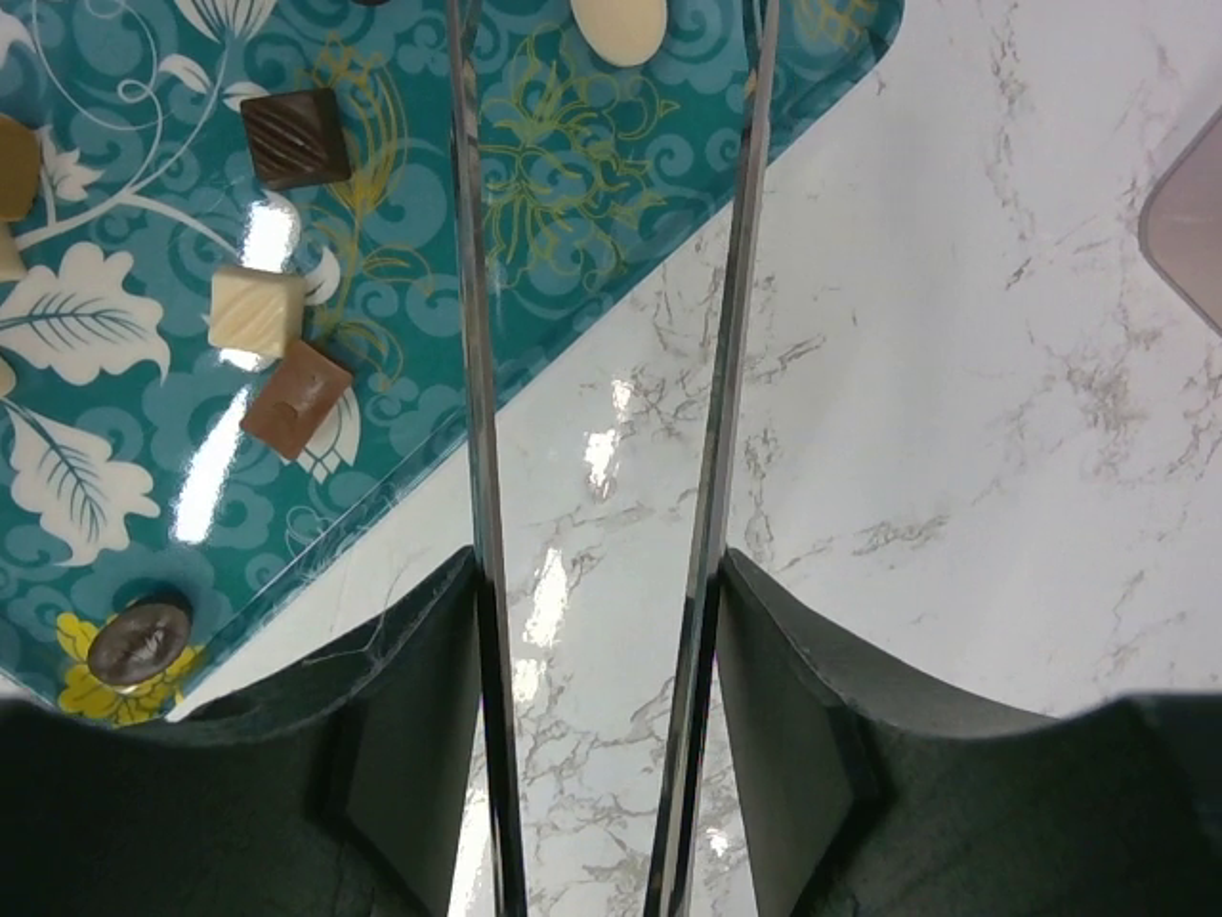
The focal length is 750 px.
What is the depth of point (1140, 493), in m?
0.304
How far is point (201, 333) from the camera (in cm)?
24.5
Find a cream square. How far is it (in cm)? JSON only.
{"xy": [256, 304], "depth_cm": 23.0}
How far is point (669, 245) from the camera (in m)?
0.244
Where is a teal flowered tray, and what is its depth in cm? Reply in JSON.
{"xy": [134, 476], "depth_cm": 25.5}
